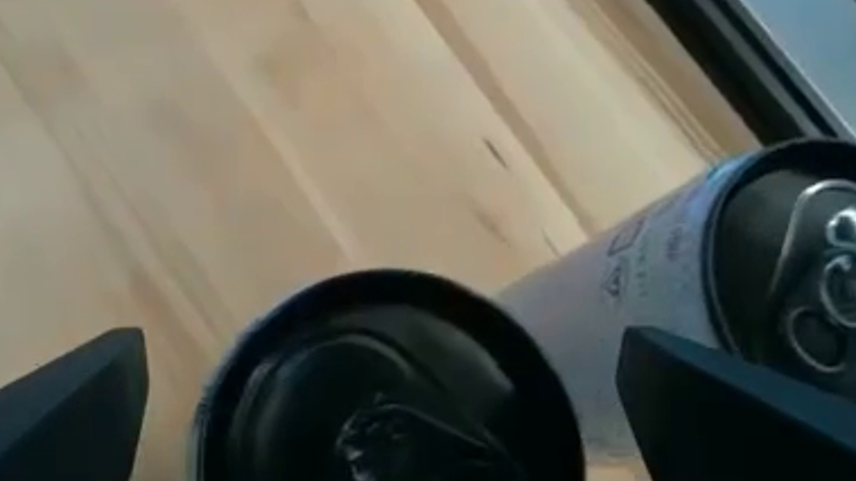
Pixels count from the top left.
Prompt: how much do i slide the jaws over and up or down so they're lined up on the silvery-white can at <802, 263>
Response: 69 millimetres to the right and 8 millimetres up, roughly.

